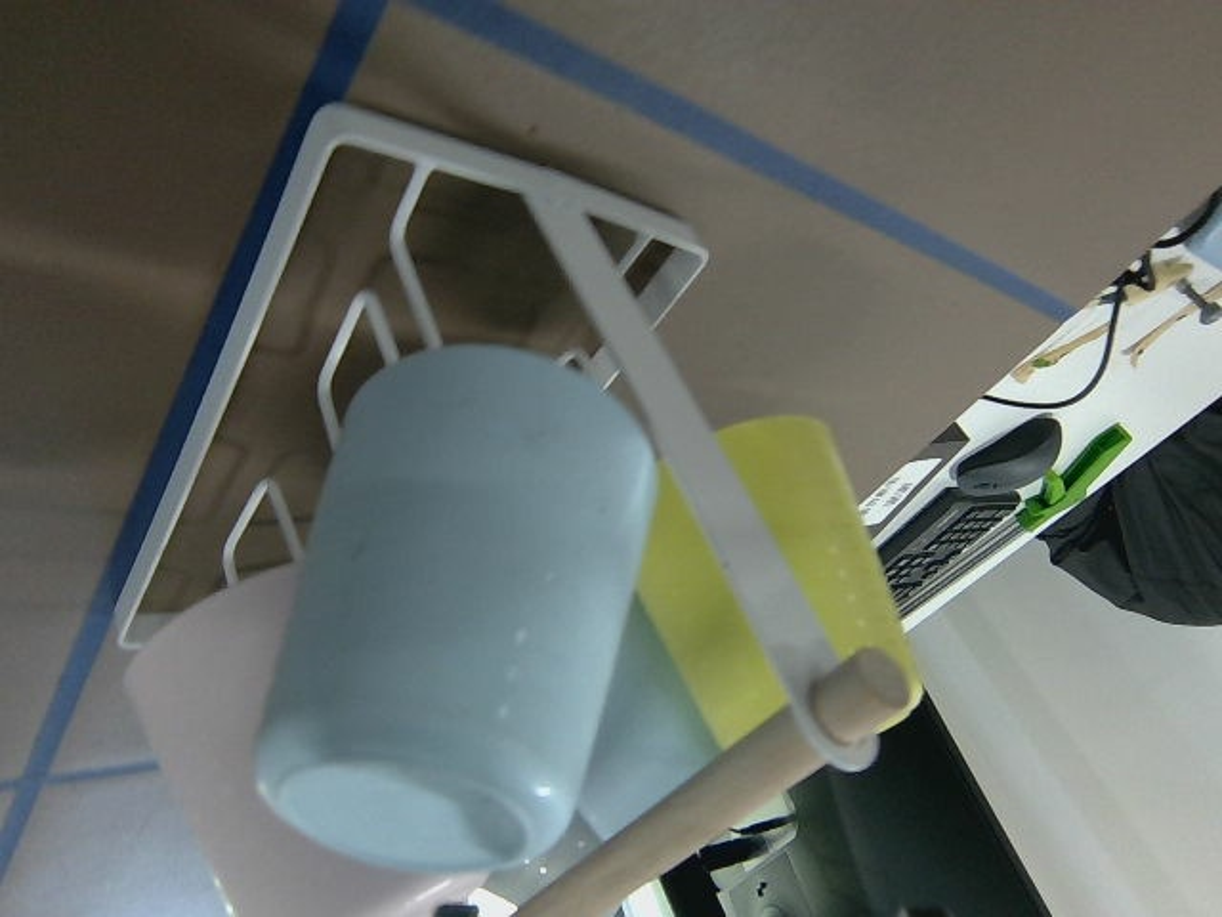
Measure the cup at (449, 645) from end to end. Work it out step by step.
Real size ≈ 10.3 cm
Edges: (393, 866), (525, 354)
Size in the image = √((525 - 393)² + (866 - 354)²) = 529 px
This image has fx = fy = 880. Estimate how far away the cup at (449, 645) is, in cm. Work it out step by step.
Depth = focal length × real size / size in the image = 880 × 10.3 / 529 = 17.1 cm
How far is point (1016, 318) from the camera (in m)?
0.440
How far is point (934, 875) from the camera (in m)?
0.604
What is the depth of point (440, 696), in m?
0.143
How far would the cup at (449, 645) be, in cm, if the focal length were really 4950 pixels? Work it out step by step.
Depth = focal length × real size / size in the image = 4950 × 10.3 / 529 = 96.4 cm
